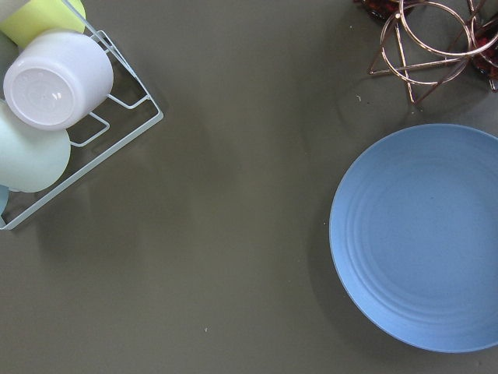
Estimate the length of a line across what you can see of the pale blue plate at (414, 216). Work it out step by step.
Actual span ≈ 22.1 cm
Edges: (413, 127), (413, 345)
Span in pixels = 345 - 127 = 218 px
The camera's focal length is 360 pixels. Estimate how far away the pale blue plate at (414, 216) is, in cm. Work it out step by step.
Distance = focal length * actual span / span in pixels = 360 * 22.1 / 218 = 36.5 cm
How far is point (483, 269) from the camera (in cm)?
37.8
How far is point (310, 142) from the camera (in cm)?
41.2
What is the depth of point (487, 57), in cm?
36.6
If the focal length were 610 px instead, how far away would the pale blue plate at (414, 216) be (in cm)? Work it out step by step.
Distance = focal length * actual span / span in pixels = 610 * 22.1 / 218 = 61.8 cm
